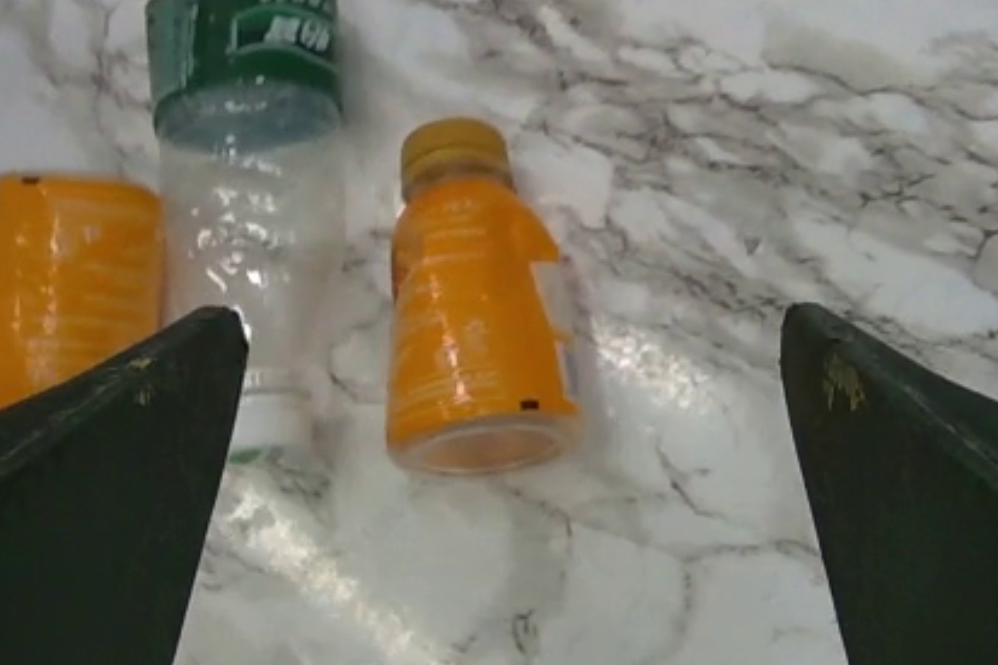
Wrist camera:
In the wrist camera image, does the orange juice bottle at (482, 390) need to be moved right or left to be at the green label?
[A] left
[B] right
[A]
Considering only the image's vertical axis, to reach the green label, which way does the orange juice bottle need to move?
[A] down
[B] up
[B]
